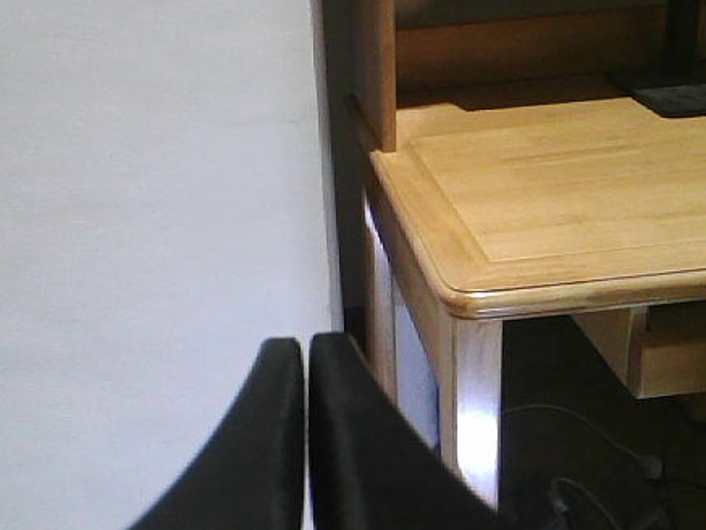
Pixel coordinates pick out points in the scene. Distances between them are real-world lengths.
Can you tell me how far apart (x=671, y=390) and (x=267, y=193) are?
0.42 m

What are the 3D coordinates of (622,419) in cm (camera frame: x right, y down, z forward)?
(49.9, 28.3, 157.0)

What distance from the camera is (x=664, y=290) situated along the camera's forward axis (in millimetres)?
580

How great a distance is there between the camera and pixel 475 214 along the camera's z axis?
0.68 metres

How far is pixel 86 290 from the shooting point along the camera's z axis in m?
0.85

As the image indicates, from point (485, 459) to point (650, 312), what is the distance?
17.1 cm

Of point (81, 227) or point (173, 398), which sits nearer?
point (81, 227)

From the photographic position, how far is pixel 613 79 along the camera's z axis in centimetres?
99.7

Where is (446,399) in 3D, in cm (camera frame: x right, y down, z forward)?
(7.3, 10.4, 64.6)

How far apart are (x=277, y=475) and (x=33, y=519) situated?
1.02m

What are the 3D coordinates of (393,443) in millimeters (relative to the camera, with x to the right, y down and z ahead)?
(4, 19, 89)

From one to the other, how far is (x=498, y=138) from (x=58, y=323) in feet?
1.69

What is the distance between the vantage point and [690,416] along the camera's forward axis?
157.4cm

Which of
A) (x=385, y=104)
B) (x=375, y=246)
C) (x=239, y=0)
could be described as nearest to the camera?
(x=239, y=0)

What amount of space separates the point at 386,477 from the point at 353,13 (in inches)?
35.48

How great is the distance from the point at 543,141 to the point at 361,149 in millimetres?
201

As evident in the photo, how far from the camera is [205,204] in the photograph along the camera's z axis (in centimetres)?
82.9

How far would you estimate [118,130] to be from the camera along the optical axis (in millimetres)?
780

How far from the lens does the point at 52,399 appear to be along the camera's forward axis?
912 mm

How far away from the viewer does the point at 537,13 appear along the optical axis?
1.05 m

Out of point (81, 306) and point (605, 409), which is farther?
point (605, 409)

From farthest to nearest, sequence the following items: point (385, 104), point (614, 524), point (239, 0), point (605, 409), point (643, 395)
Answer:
point (605, 409) → point (614, 524) → point (385, 104) → point (239, 0) → point (643, 395)

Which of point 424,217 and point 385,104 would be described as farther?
point 385,104
